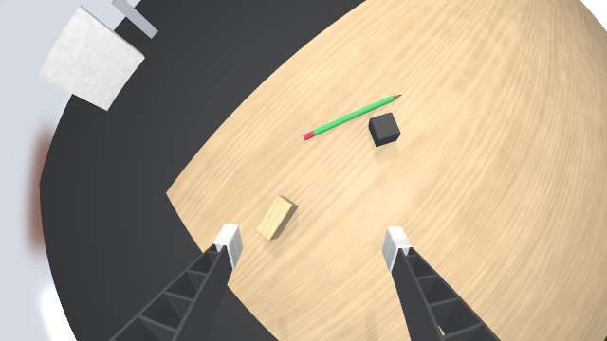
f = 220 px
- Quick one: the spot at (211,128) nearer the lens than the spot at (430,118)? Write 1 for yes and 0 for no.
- 0
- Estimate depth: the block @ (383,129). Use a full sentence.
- The distance from the camera to the block @ (383,129) comes out to 23.5 cm.
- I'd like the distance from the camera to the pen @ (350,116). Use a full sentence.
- The camera is separated from the pen @ (350,116) by 26.9 cm.
